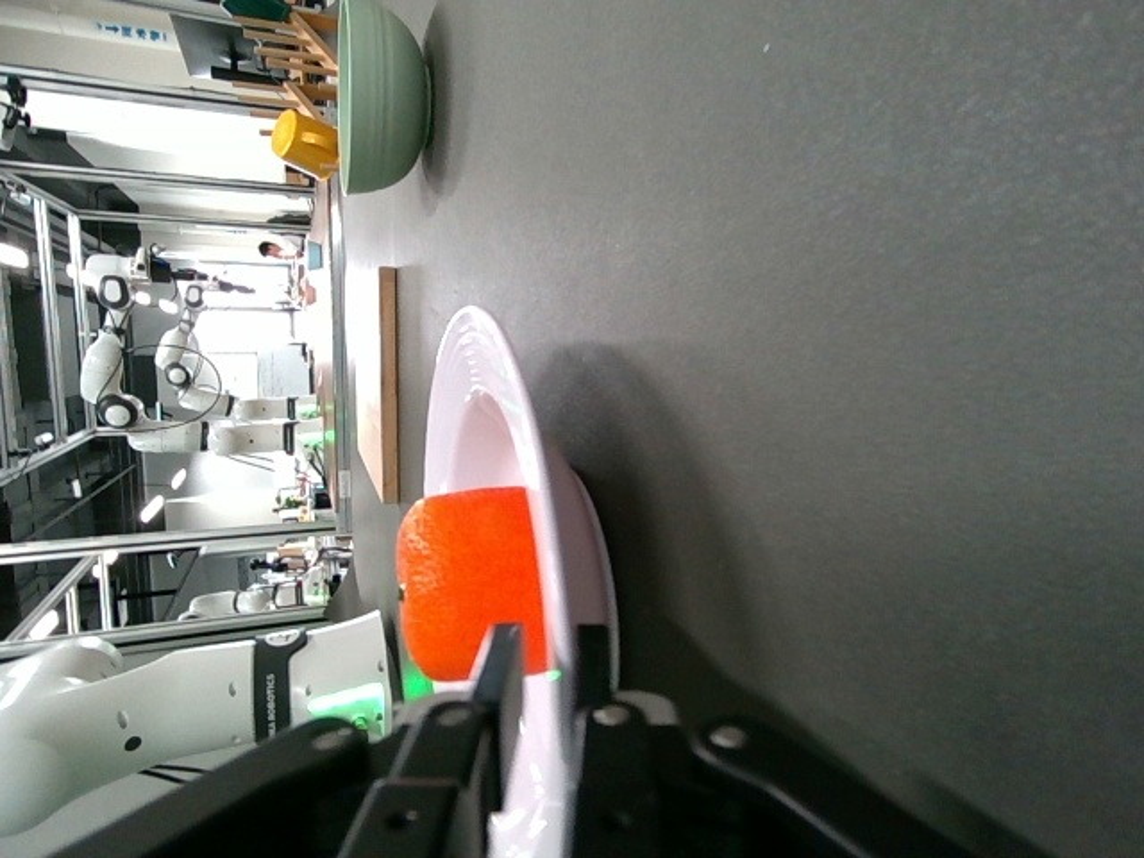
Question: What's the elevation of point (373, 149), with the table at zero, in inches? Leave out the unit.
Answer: 1.6

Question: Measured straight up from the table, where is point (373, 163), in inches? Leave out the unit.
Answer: 1.5

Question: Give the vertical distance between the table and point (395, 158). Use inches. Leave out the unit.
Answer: 0.9

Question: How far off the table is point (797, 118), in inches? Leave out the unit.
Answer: 0.0

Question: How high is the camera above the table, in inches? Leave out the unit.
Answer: 3.6

